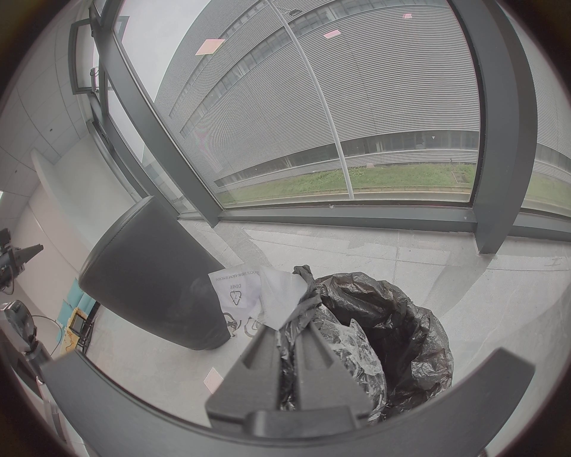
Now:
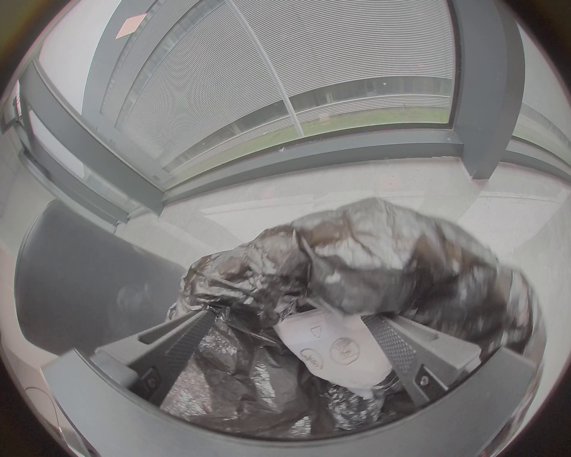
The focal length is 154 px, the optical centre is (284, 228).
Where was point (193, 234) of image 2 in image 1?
[243, 253]
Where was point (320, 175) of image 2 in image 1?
[356, 234]
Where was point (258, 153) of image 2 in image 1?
[311, 203]
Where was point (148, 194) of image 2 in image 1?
[208, 207]
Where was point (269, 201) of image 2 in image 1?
[313, 245]
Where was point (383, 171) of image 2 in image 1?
[406, 239]
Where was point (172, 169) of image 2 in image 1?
[236, 196]
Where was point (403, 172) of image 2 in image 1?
[422, 242]
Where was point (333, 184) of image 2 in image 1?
[365, 243]
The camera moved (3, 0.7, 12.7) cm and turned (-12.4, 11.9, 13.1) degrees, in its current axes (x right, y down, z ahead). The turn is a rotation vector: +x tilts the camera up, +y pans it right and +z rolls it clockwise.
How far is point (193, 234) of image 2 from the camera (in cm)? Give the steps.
Same point in image 1: (243, 253)
Lens distortion: too large to triangulate
Estimated depth ≈ 53.6 cm
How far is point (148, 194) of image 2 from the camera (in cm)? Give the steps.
Same point in image 1: (208, 207)
Lens distortion: too large to triangulate
Estimated depth ≈ 71.5 cm
